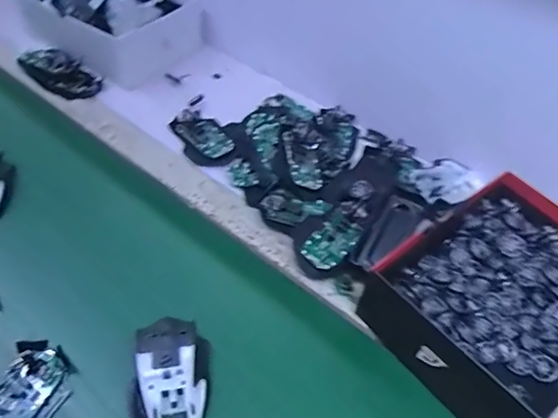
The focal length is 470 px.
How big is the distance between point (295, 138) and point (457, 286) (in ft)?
0.878

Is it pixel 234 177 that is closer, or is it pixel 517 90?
pixel 234 177

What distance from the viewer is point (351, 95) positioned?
1.023 metres

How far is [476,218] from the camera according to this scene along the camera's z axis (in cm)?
56.1

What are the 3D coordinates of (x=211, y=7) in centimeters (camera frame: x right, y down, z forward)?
(-11.7, -35.0, 81.8)

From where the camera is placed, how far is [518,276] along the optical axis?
1.760ft

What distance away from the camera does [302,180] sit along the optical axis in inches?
22.76

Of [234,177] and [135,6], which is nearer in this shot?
[234,177]

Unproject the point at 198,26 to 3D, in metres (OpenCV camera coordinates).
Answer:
(-0.138, -0.315, 0.810)

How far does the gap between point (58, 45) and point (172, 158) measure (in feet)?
0.953

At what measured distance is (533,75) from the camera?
1.012m

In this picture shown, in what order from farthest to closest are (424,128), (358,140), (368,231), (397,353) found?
1. (424,128)
2. (358,140)
3. (368,231)
4. (397,353)

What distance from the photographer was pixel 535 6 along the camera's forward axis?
966 mm

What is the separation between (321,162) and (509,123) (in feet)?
2.131

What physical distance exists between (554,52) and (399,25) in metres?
0.326

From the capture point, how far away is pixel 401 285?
1.702ft

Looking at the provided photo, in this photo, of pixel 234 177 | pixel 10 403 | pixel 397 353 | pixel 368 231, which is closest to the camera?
pixel 10 403

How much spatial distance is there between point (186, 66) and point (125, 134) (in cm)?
23.4

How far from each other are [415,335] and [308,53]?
0.669 meters

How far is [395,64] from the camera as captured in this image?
40.13 inches

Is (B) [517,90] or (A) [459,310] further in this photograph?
(B) [517,90]

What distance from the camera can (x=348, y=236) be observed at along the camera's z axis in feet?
1.810

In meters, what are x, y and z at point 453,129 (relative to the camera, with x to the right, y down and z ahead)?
(0.403, -0.184, 1.091)
